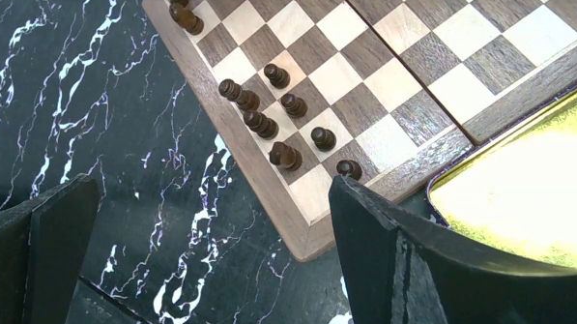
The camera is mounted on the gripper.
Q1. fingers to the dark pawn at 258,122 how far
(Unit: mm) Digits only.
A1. 155

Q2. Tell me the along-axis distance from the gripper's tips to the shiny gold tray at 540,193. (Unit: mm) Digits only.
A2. 57

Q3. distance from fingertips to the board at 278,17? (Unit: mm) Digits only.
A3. 231

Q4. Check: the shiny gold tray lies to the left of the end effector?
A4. no

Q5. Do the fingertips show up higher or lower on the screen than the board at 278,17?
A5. lower

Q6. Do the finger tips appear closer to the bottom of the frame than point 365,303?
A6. no

